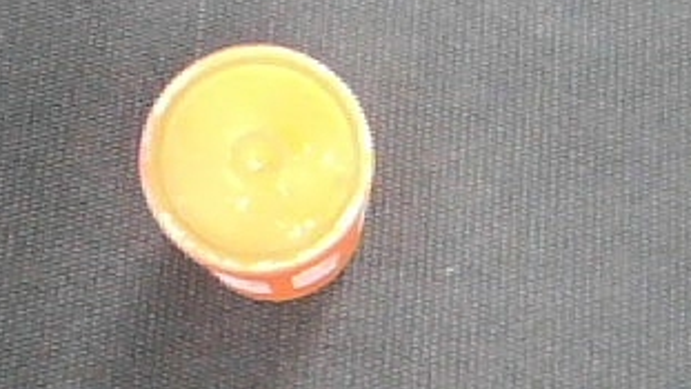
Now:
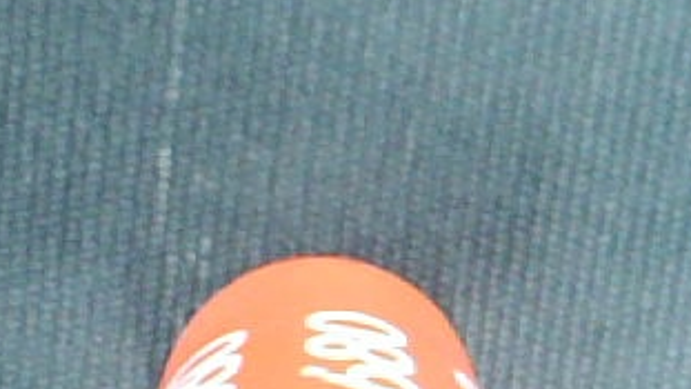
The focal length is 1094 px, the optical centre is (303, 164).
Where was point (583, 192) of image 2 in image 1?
[459, 94]
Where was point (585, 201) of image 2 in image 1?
[461, 99]
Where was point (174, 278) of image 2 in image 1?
hidden
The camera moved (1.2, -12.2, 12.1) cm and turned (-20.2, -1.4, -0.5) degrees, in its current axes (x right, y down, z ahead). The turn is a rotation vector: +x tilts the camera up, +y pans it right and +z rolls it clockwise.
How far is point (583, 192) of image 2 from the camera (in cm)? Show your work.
In image 1: (459, 94)
Lens distortion: small
Without the rotation = (459, 94) rotated by (20.2, 1.4, 0.5) degrees = (505, -319)
Shift in y = -319 - 192 = -511 px
Pixels from centre = -319 - 164 = -483 px
Depth = (focal length · move down - pixels from centre · move ahead) / shift = (1094 · (-12.2) - (-483) · 12.1) / (-511) = (-13346.8 - (-5844.3)) / (-511) = -7502.5 / (-511) = 14.7 cm
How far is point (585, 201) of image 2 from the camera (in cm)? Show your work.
In image 1: (461, 99)
Lens distortion: small
Without the rotation = (461, 99) rotated by (20.2, 1.4, 0.5) degrees = (506, -313)
Shift in y = -313 - 201 = -514 px
Pixels from centre = -313 - 164 = -477 px
Depth = (focal length · move down - pixels from centre · move ahead) / shift = (1094 · (-12.2) - (-477) · 12.1) / (-514) = (-13346.8 - (-5771.7)) / (-514) = -7575.1 / (-514) = 14.7 cm
